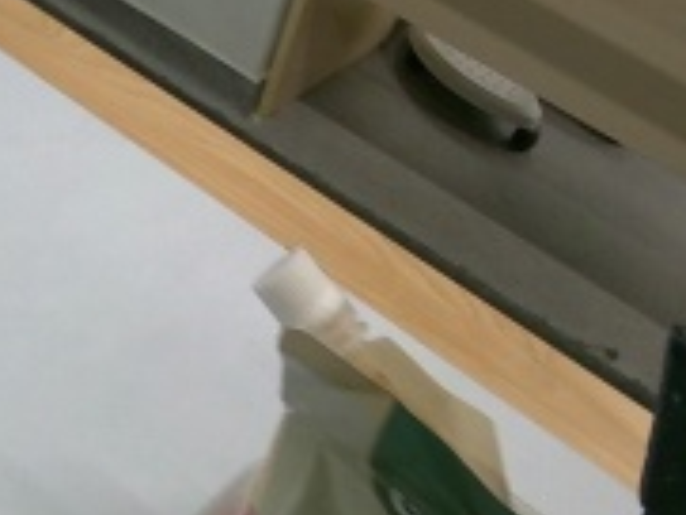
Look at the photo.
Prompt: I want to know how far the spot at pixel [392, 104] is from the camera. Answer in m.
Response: 1.94

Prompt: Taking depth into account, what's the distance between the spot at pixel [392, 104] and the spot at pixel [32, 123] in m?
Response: 1.53

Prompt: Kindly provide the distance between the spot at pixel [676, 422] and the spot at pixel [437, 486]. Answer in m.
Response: 0.08

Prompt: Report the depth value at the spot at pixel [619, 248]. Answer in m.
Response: 1.82

